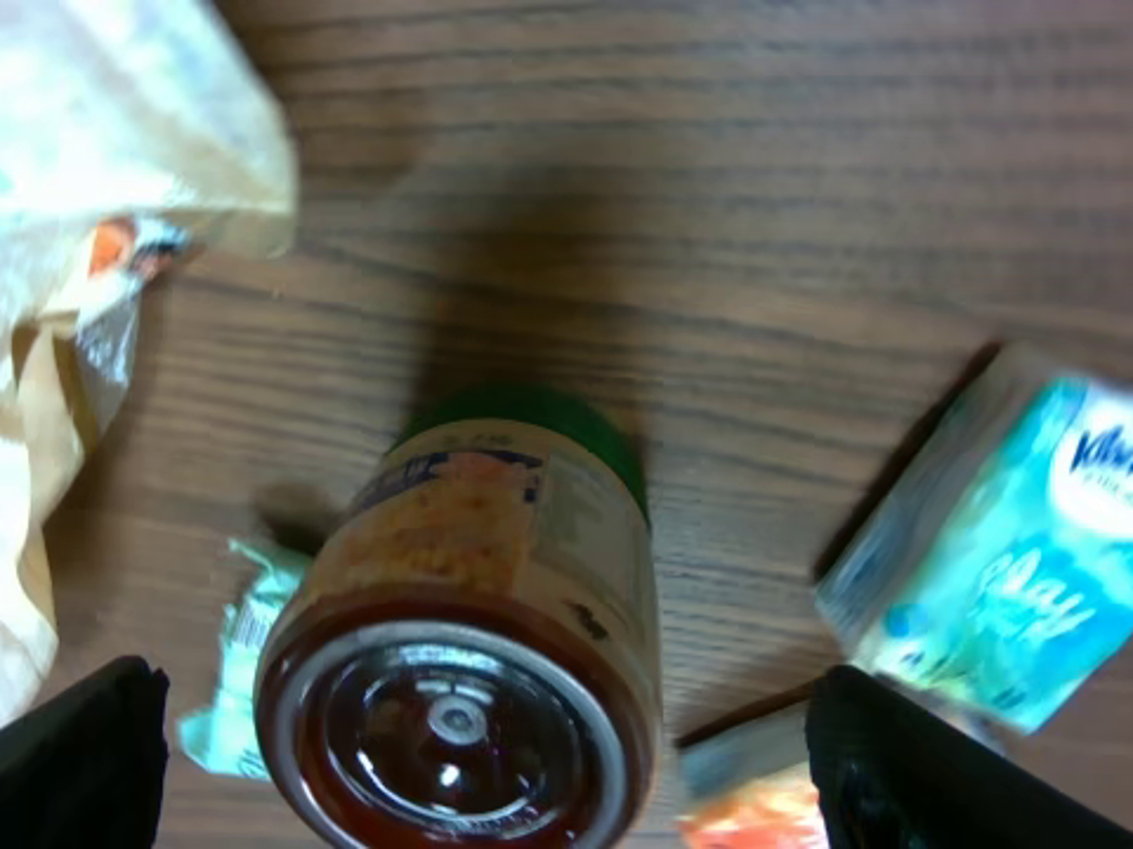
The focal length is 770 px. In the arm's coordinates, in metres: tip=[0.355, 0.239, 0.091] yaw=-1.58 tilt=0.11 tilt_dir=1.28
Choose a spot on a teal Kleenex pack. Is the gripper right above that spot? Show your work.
Teal Kleenex pack: at (1039, 529)
Where the gripper would land: (515, 631)
Error right in the picture ≈ 0.098 m
Error up in the picture ≈ -0.008 m, after correcting for the viewing angle (in raw pixels, the point is above the landing spot)
Picture right, in the arm's axes = (cos(yaw), sin(yaw)) = (cos(-1.58), sin(-1.58)) = (-0.009, -1.000)
Picture up, in the arm's axes = (-sin(yaw), cos(yaw)) = (1.000, -0.009)
Move = error right · picture right + error up · picture up = 0.098 · (-0.009, -1.000) + (-0.008) · (1.000, -0.009) = (-0.009, -0.098) m
New position = tip + move = (0.355, 0.239) + (-0.009, -0.098) = (0.346, 0.141) m
Length of the move = √((-0.009)² + (-0.098)²) = 0.098 m
Lined up (within 0.02 m)? 0.098 ≥ 0.02, so no
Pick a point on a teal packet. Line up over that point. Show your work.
Teal packet: at (215, 729)
Where the gripper would land: (515, 631)
Error right in the picture ≈ -0.089 m
Error up in the picture ≈ -0.092 m
Picture right, in the arm's axes = (cos(yaw), sin(yaw)) = (cos(-1.58), sin(-1.58)) = (-0.009, -1.000)
Picture up, in the arm's axes = (-sin(yaw), cos(yaw)) = (1.000, -0.009)
Move = error right · picture right + error up · picture up = -0.089 · (-0.009, -1.000) + (-0.092) · (1.000, -0.009) = (-0.091, 0.090) m
New position = tip + move = (0.355, 0.239) + (-0.091, 0.090) = (0.264, 0.329) m
Length of the move = √((-0.091)² + 0.090²) = 0.128 m
Already lined up (within 0.02 m)? 0.128 ≥ 0.02, so no
